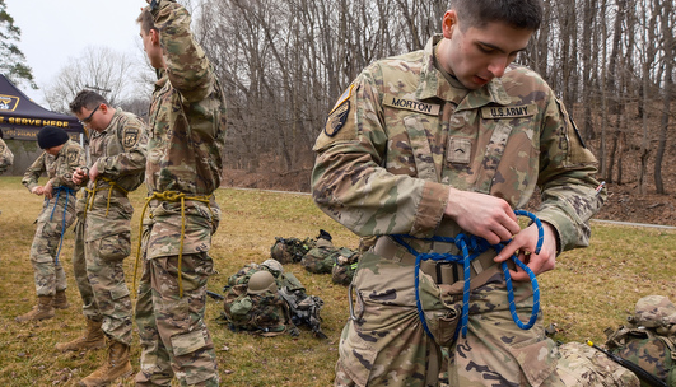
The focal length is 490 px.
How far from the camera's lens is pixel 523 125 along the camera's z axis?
5.89ft

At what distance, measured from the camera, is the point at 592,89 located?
20679mm

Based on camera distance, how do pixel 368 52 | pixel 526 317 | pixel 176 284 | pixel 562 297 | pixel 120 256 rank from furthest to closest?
pixel 368 52
pixel 562 297
pixel 120 256
pixel 176 284
pixel 526 317

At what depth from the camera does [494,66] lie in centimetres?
166

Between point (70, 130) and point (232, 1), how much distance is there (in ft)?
65.3

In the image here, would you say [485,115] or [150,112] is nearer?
[485,115]

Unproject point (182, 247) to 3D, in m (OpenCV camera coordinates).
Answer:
(-0.94, 0.33, 2.93)

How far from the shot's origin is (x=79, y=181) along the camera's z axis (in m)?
4.41

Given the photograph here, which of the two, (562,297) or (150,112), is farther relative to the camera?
(562,297)

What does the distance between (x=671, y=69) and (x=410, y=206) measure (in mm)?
22927

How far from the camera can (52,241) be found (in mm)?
5816

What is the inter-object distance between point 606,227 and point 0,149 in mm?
13213

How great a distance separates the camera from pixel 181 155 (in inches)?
118

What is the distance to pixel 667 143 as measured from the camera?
2380 centimetres

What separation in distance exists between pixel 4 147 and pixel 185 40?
567cm

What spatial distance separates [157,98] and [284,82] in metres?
27.9

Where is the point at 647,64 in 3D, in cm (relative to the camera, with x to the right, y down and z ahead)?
(1196, -500, 1904)

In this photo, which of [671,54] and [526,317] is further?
[671,54]

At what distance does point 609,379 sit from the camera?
379 centimetres

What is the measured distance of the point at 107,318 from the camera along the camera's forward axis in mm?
4213

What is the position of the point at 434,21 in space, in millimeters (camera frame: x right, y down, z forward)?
(4206, -7512, 21377)

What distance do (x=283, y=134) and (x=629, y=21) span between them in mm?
17909

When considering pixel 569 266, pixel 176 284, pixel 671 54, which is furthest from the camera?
pixel 671 54
